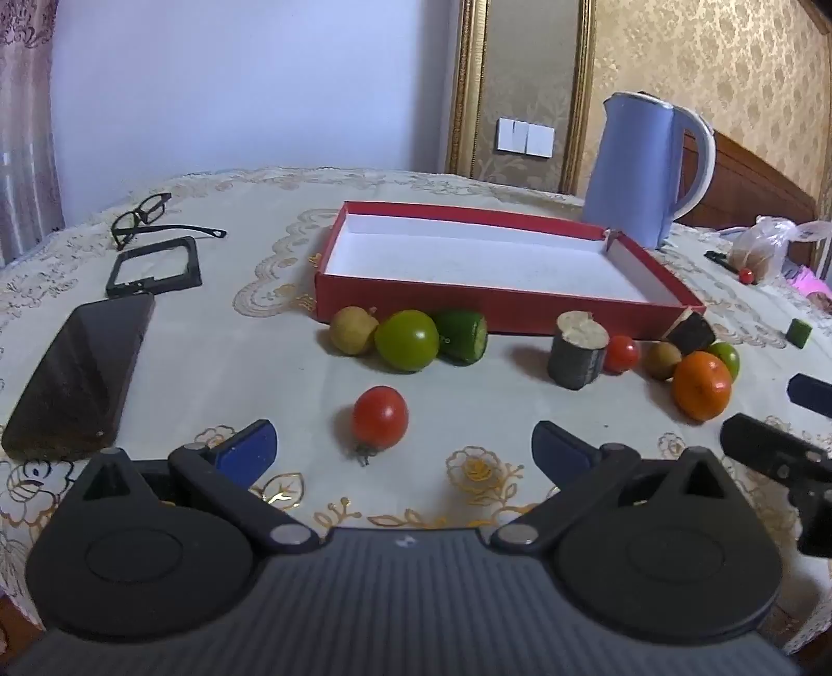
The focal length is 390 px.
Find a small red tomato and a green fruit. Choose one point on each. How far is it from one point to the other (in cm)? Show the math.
Small red tomato: pixel (622, 350), depth: about 22.2 cm
Green fruit: pixel (405, 339), depth: about 20.7 cm
Difference across the image: about 14.0 cm
Depth difference = 22.2 - 20.7 = 1.5 cm
Total distance = sqrt(difference across the image^2 + depth difference^2) = sqrt(14.0^2 + 1.5^2) = 14.1 cm
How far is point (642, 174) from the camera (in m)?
0.451
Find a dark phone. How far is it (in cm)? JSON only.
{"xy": [79, 402], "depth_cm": 15.1}
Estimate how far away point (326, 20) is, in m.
0.762
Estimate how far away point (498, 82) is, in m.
0.851
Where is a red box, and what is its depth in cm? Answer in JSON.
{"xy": [518, 268], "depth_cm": 35.6}
